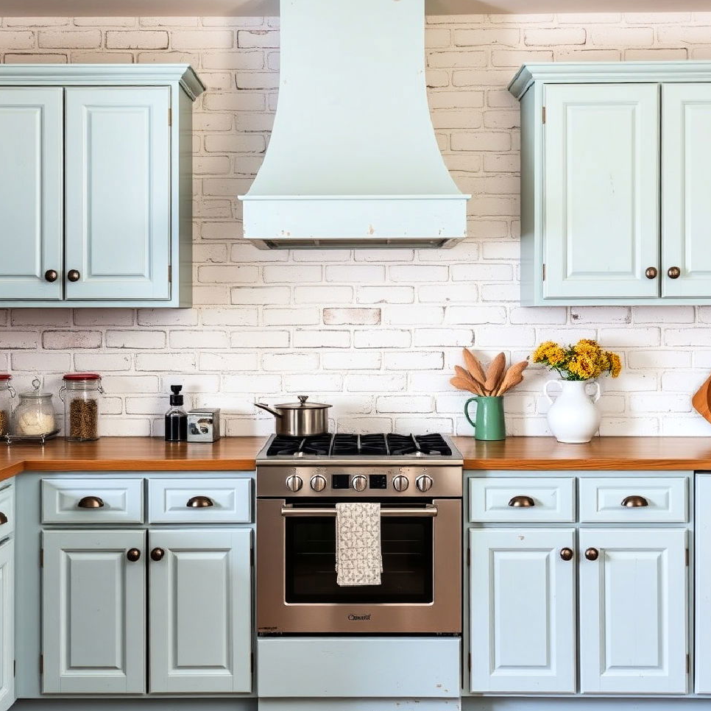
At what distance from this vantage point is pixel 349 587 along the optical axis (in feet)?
9.58

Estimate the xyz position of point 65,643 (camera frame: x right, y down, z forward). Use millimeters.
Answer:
(-973, 968, 2920)

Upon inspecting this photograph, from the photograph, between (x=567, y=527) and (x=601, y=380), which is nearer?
(x=567, y=527)

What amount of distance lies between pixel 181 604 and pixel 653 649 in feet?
5.22

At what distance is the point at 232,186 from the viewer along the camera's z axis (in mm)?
3540

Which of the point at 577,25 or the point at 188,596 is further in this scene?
the point at 577,25

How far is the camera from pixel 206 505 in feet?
9.60

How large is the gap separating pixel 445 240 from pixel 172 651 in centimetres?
173

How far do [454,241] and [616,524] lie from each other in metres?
1.19

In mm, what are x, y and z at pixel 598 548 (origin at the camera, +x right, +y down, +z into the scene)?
(818, 650, 2932)

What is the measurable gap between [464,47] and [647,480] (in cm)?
185

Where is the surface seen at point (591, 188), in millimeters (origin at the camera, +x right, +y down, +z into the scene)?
(869, -617, 3227)

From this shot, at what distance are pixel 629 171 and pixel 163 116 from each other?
5.65 feet

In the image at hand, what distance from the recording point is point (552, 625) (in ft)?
9.64

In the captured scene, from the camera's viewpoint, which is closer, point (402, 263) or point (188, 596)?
point (188, 596)

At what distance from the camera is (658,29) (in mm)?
3535

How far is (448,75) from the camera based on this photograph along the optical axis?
3540mm

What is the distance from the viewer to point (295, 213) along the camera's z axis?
2.98m

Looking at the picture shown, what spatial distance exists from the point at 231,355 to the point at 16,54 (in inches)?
58.7

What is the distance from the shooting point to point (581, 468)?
2935 millimetres

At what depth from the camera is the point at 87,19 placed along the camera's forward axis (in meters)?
3.55
